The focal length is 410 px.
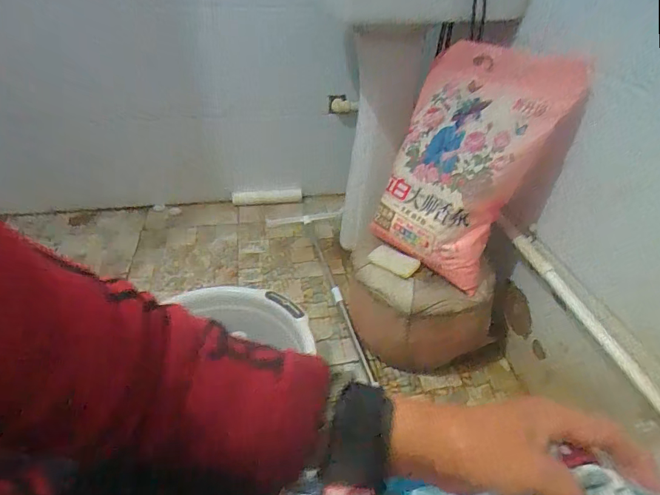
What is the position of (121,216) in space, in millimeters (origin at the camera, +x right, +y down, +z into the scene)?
(-726, -109, 1440)

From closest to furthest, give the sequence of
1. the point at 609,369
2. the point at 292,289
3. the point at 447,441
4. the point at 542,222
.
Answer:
1. the point at 447,441
2. the point at 609,369
3. the point at 542,222
4. the point at 292,289

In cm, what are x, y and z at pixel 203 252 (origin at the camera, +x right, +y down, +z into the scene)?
(-39.9, 1.6, 130.5)

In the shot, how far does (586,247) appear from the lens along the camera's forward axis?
27.86 inches

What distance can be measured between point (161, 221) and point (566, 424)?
140.7 cm

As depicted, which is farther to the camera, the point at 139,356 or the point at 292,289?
the point at 292,289

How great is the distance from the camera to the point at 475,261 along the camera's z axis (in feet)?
2.52

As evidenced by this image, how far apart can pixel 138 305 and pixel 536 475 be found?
24.8cm

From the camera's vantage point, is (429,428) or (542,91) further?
(542,91)

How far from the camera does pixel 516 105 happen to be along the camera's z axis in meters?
0.70

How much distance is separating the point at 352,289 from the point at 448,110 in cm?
50.3

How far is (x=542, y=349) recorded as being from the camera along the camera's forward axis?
32.45 inches

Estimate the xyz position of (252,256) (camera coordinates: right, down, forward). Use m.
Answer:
(-0.239, 0.029, 1.277)

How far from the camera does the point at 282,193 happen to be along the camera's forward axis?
5.020 ft

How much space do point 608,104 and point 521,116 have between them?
121 millimetres

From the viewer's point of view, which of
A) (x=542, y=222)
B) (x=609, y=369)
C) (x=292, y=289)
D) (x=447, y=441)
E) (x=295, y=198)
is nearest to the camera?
(x=447, y=441)

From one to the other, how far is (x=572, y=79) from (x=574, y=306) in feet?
1.21

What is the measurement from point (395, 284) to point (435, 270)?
0.08m

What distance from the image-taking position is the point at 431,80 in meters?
0.85

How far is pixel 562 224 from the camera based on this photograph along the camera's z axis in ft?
2.47

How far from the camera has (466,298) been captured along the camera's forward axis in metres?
0.77

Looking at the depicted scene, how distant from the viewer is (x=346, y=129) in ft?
4.92

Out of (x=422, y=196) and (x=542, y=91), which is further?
(x=422, y=196)
